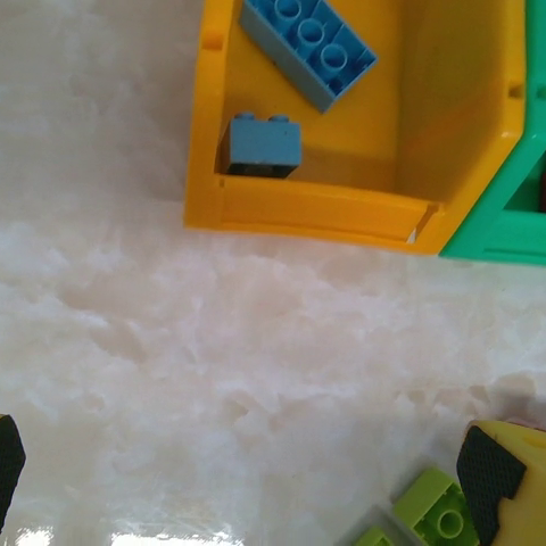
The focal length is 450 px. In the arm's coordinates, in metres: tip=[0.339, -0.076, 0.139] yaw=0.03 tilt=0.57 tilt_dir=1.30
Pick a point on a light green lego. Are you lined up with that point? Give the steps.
Light green lego: pixel (432, 509)
Going straight down, the gripper lands at: (189, 369)
Error right in the image ≈ 0.115 m
Error up in the image ≈ -0.066 m
Image right, in the arm's axes = (cos(yaw), sin(yaw)) = (cos(0.03), sin(0.03)) = (1.000, 0.030)
Image up, in the arm's axes = (-sin(yaw), cos(yaw)) = (-0.030, 1.000)
Move = error right × image right + error up × image up = 0.115 × (1.000, 0.030) + (-0.066) × (-0.030, 1.000) = (0.117, -0.063) m
Goal = tip + move = (0.339, -0.076) + (0.117, -0.063) = (0.456, -0.139) m
Distance to move = √(0.117² + (-0.063)²) = 0.133 m
Lined up (within 0.02 m)? 0.133 ≥ 0.02, so no
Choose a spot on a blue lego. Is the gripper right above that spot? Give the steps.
Blue lego: pixel (304, 36)
Going straight down, the gripper lands at: (189, 369)
Error right in the image ≈ 0.053 m
Error up in the image ≈ 0.163 m
Image right, in the arm's axes = (cos(yaw), sin(yaw)) = (cos(0.03), sin(0.03)) = (1.000, 0.030)
Image up, in the arm's axes = (-sin(yaw), cos(yaw)) = (-0.030, 1.000)
Move = error right × image right + error up × image up = 0.053 × (1.000, 0.030) + 0.163 × (-0.030, 1.000) = (0.048, 0.165) m
Goal = tip + move = (0.339, -0.076) + (0.048, 0.165) = (0.387, 0.089) m
Distance to move = √(0.048² + 0.165²) = 0.172 m
Lined up (within 0.02 m)? 0.172 ≥ 0.02, so no
